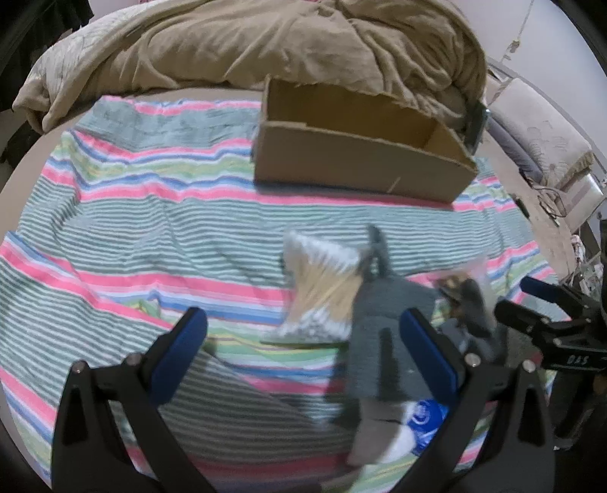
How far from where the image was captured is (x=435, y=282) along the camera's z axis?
21.4cm

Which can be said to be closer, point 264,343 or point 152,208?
point 264,343

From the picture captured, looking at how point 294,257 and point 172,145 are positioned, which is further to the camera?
point 172,145

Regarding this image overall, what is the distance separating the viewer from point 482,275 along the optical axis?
0.180 metres

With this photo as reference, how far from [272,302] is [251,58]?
1.430ft

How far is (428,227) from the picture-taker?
231 mm

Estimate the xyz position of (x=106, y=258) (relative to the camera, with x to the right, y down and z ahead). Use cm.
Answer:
(-16.6, 1.0, 14.5)

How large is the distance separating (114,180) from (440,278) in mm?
366

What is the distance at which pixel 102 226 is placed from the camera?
156 millimetres

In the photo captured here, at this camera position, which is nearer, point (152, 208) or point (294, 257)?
point (294, 257)

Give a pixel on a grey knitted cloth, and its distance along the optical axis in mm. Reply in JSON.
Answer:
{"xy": [383, 334], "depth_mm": 129}

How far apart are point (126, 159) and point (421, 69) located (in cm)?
60.4

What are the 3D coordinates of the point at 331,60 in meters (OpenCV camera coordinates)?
(0.059, -0.373, 0.356)

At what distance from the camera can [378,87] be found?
1.310ft

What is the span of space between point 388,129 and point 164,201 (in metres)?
0.295

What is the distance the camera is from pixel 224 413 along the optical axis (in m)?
0.101

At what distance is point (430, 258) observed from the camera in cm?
21.0

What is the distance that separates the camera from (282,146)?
0.178m
